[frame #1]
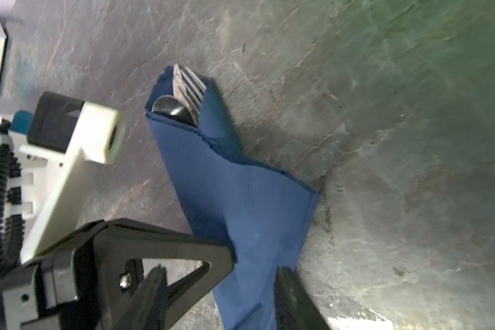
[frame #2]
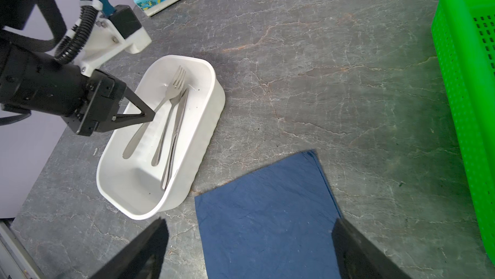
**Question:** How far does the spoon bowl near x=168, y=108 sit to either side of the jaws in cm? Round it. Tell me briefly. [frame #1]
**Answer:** Roughly 4 cm to the left.

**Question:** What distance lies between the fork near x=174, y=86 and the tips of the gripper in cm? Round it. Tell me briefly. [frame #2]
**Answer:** It measures 36 cm.

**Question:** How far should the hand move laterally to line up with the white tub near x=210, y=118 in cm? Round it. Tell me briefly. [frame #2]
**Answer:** About 6 cm to the left, I think.

